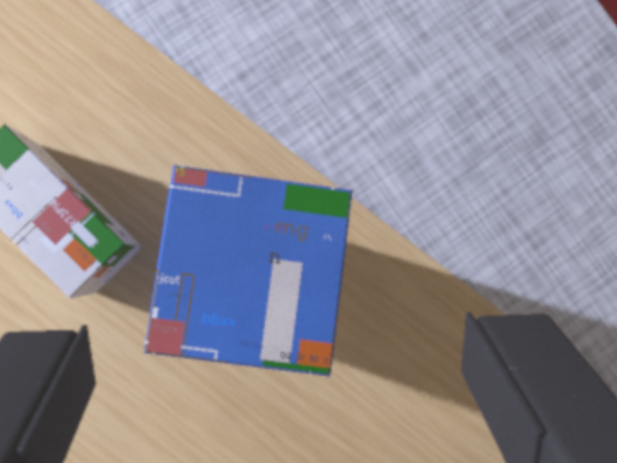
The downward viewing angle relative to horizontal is 83°.
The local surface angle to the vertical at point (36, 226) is 90°.
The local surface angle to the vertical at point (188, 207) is 90°.
